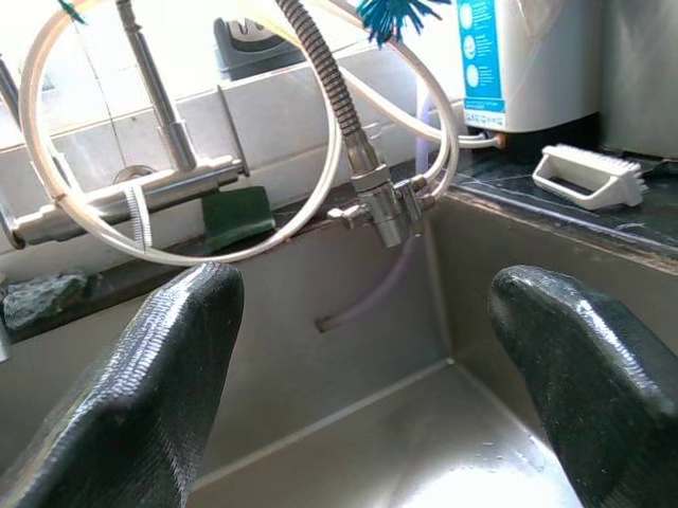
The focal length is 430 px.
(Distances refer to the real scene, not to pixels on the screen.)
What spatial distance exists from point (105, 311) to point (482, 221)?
312 mm

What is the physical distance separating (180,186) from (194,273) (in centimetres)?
29.0

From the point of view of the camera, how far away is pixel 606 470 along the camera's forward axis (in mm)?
65

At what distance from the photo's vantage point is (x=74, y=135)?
0.35m

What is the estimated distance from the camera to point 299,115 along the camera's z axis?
414 millimetres

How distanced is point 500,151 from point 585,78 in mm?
93

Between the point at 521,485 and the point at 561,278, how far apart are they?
361mm

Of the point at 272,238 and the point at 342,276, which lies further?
the point at 342,276

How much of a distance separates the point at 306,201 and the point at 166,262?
0.497ft

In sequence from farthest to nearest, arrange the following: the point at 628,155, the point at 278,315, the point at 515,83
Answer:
the point at 278,315 > the point at 515,83 > the point at 628,155

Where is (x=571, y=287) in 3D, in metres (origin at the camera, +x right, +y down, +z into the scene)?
(0.043, 0.007, 0.078)

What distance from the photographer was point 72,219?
12.80 inches

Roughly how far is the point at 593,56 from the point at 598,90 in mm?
25

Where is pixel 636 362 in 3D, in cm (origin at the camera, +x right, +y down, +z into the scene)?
(4.3, 1.6, 6.0)

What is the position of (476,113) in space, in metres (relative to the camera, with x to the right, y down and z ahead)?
(0.131, -0.132, 0.400)

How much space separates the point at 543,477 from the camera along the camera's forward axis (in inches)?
14.18

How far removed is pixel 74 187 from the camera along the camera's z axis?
0.33 meters

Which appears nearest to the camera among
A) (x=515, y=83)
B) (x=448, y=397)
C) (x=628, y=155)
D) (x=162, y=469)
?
(x=162, y=469)

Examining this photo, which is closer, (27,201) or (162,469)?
(162,469)

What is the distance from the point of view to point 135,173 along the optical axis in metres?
0.37

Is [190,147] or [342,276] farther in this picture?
[342,276]

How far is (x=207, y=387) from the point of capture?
0.254 ft

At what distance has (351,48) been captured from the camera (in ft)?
1.36
